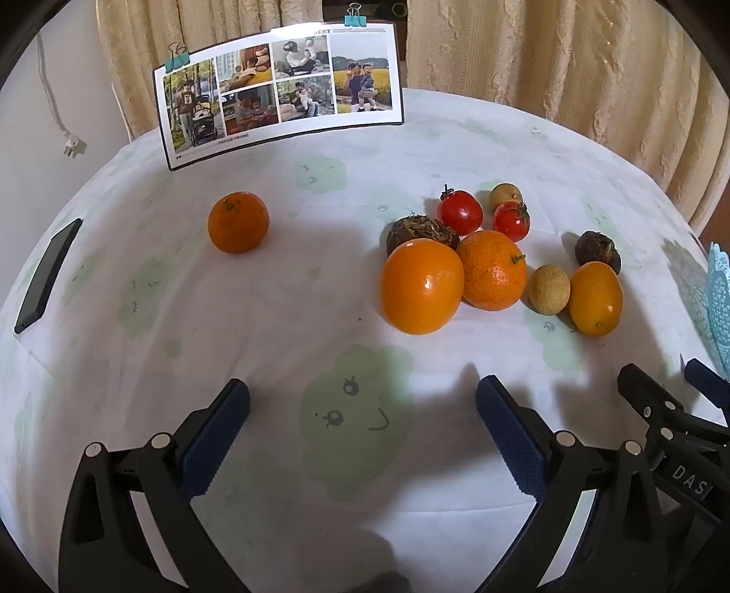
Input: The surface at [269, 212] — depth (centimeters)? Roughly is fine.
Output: 19 cm.
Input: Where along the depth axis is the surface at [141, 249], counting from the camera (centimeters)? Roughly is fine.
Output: 17 cm.
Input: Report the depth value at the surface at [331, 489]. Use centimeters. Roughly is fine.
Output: 9 cm.
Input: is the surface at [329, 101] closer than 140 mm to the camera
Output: No.
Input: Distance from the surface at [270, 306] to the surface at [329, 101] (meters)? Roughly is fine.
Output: 0.26 m.
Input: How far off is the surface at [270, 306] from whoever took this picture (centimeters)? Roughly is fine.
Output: 14 cm.
